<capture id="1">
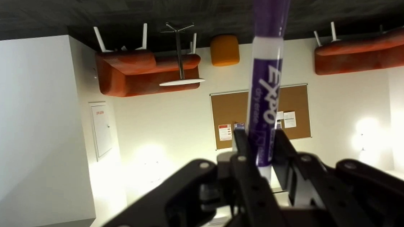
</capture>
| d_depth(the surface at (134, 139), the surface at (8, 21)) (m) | 1.91 |
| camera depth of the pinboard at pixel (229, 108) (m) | 4.71 |
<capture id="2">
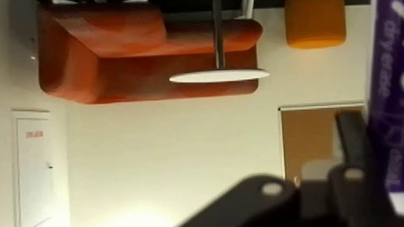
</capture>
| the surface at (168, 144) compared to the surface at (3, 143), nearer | surface at (3, 143) |
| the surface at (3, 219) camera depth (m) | 3.42 |
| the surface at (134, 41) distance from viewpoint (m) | 3.89 |
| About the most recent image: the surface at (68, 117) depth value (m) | 4.74 |
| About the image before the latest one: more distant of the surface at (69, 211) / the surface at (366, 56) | surface at (366, 56) |
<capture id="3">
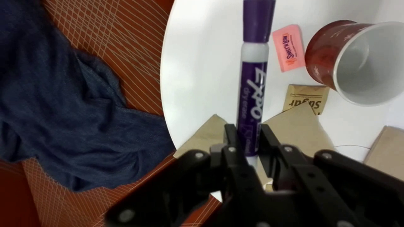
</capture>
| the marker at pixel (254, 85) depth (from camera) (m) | 0.14 |
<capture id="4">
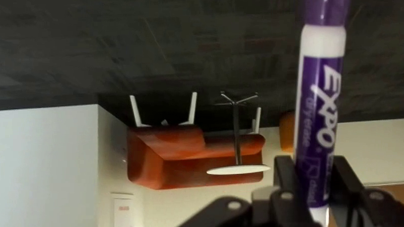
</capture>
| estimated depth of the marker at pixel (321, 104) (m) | 0.14 |
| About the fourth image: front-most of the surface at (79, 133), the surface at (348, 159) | surface at (79, 133) |
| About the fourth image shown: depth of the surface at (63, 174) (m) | 3.41 |
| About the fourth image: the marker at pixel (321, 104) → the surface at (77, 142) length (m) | 3.55 |
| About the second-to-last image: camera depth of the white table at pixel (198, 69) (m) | 0.34 |
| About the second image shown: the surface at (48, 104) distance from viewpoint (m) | 4.32 |
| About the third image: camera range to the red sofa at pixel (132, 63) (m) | 0.61 |
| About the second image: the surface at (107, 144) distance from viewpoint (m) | 4.72 |
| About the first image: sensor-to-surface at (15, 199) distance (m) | 3.15 |
